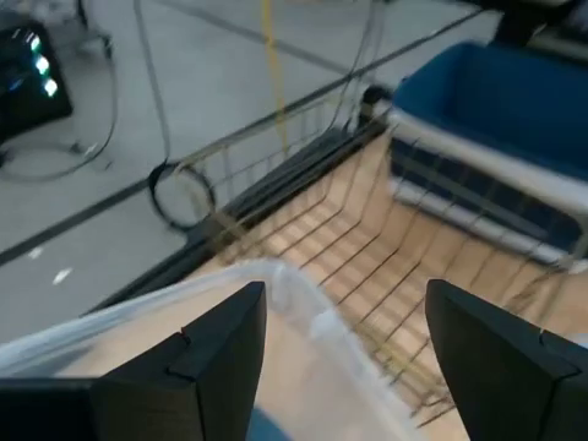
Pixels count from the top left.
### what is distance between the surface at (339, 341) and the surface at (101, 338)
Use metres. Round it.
0.12 metres

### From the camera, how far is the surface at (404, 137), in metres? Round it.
0.43 metres

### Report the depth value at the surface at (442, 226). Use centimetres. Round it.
48 centimetres

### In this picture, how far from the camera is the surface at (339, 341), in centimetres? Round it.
20 centimetres

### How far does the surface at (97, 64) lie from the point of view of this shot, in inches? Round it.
107 inches

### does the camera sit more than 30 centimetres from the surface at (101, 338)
no

